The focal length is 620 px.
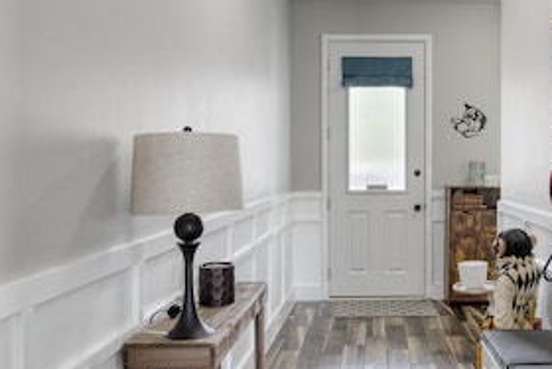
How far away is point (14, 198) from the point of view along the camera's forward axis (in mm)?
1367

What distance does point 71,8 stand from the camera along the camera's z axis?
1.59 m

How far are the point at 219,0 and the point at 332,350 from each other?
2.37 meters

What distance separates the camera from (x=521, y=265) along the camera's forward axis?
2.48 metres

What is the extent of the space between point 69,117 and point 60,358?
1.84ft

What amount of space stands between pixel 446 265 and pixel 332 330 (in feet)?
4.41

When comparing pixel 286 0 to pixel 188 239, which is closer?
pixel 188 239

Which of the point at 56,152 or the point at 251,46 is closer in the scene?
the point at 56,152

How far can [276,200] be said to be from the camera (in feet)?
15.5

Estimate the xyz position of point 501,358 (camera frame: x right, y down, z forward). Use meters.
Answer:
(0.80, 0.61, 2.11)

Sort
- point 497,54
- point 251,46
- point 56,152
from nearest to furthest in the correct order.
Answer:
point 56,152, point 251,46, point 497,54

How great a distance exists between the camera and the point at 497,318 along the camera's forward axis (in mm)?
2481

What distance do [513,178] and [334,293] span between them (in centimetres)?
264

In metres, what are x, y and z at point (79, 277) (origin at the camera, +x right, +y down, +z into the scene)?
(-0.46, 0.22, 1.63)

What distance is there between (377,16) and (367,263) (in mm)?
2269

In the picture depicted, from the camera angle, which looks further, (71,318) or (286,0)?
(286,0)

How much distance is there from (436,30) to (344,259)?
2273mm

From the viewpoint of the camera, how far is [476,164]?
18.0 ft

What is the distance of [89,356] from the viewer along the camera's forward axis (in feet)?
5.56

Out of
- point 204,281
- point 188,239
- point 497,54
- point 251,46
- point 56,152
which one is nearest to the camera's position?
point 56,152

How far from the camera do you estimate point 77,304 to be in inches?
64.7

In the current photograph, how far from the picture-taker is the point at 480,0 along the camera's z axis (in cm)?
542

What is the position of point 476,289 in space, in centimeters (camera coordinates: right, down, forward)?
(116, 61, 348)
